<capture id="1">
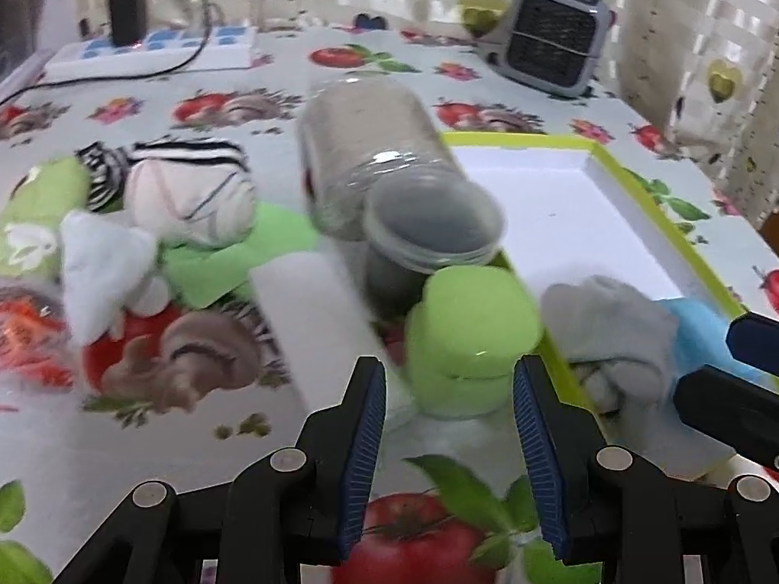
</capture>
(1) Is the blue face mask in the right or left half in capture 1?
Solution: right
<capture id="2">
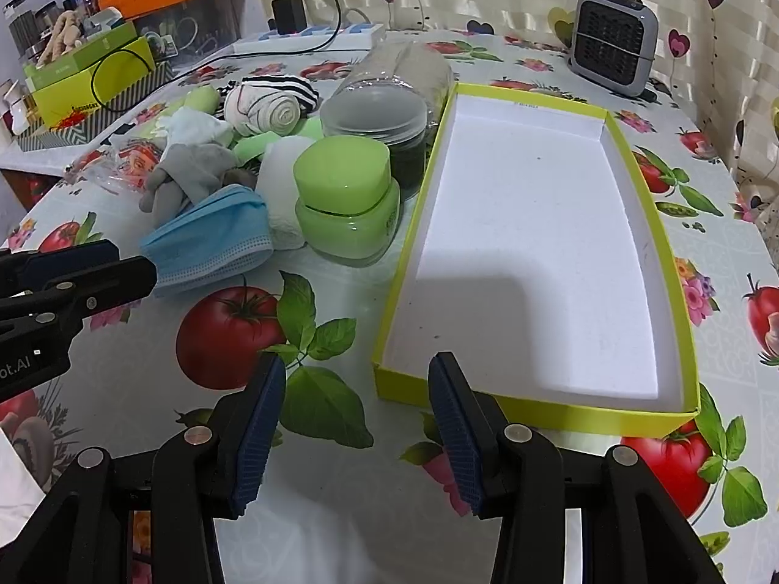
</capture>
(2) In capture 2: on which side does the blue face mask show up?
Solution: left
